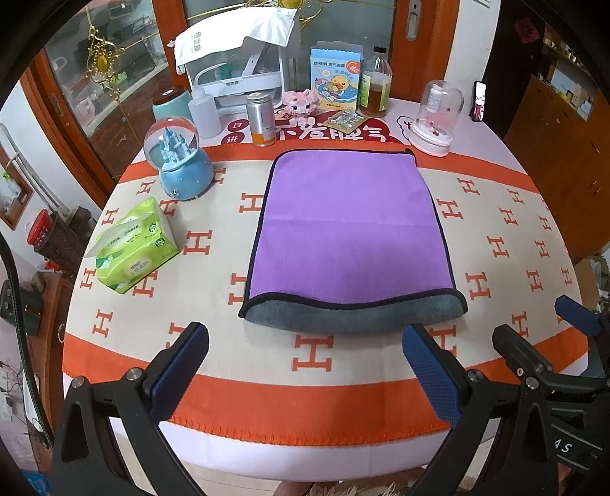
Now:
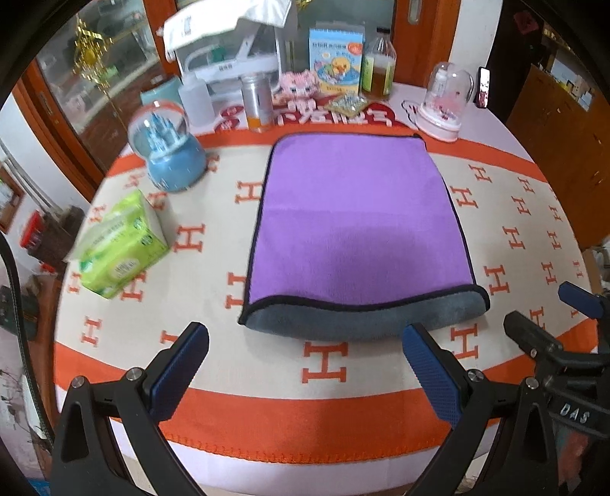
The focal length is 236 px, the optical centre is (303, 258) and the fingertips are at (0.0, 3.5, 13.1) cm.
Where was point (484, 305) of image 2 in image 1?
[461, 307]
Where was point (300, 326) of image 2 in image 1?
[292, 320]
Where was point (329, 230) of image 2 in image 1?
[321, 237]
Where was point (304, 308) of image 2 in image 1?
[296, 305]
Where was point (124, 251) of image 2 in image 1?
[139, 251]
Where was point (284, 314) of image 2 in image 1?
[278, 309]
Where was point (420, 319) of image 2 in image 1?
[398, 318]
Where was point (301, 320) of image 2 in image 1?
[294, 315]
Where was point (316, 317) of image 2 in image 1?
[307, 313]
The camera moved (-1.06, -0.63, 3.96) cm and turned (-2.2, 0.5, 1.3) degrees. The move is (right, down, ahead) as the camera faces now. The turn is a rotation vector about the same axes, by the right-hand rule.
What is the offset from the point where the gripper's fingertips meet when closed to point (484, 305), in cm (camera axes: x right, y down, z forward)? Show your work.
Match in image 1: (461, 307)
Lens distortion: too large to triangulate
Depth by eye ≈ 21.6 cm
Right of the camera ≈ 21.7 cm
Down from the camera ≈ 5.6 cm
From the fingertips = (right, down, depth) - fingertips = (21.7, 5.6, 21.6) - (0.0, 3.5, 13.1) = (21.7, 2.1, 8.5) cm
Between the fingers? no
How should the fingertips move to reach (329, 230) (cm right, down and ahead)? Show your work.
Match in image 1: (321, 237)
Lens distortion: small
Without the rotation = (321, 237) rotated by (2.2, -0.5, -1.3) degrees = (318, 227)
Parallax in x = 318 - 329 = -11 px
Pixels from centre = 318 - 303 = 15 px
Depth = (focal length · move right - pixels from centre · move ahead) / parallax = (236 · (-1.06) - 15 · 3.96) / (-11) = (-250.16 - 59.4) / (-11) = -309.56 / (-11) = 28.1 cm
Right of the camera = (x - centre x) · depth / focal length = (329 - 303) · 28.1 / 236 = 3.1 cm
Down from the camera = (y - centre y) · depth / focal length = (230 - 258) · 28.1 / 236 = -3.3 cm
From the fingertips = (right, down, depth) - fingertips = (3.1, -3.3, 28.1) - (0.0, 3.5, 13.1) = (3.1, -6.8, 15.0) cm
Between the fingers? no
